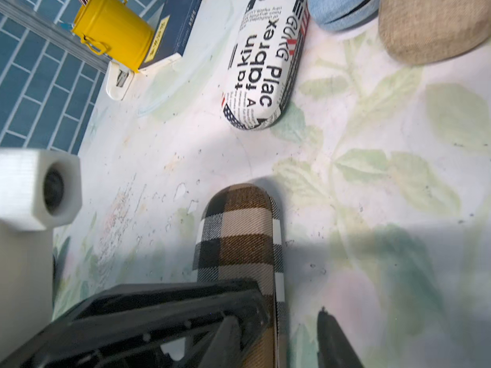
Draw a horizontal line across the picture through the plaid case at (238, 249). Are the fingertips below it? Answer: Yes.
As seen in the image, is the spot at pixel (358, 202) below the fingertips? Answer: No.
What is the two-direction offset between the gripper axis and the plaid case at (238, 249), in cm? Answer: It's 2.4 cm to the left and 2.8 cm down in the gripper's frame.
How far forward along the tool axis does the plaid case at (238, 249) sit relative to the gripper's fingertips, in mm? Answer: 68 mm from the fingertips.
